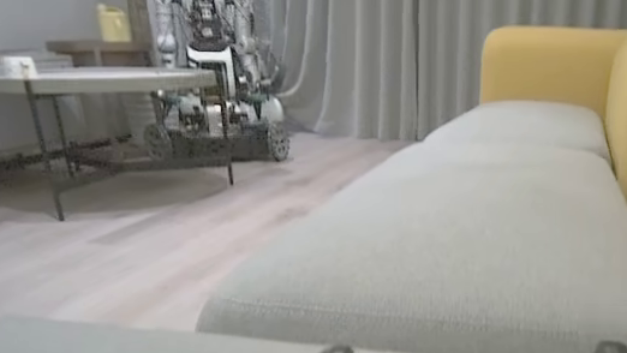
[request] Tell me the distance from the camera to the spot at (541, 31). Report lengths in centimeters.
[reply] about 257.7 centimeters
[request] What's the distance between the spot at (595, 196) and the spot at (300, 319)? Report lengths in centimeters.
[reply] about 59.0 centimeters
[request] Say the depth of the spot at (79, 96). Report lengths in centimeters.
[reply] about 321.8 centimeters
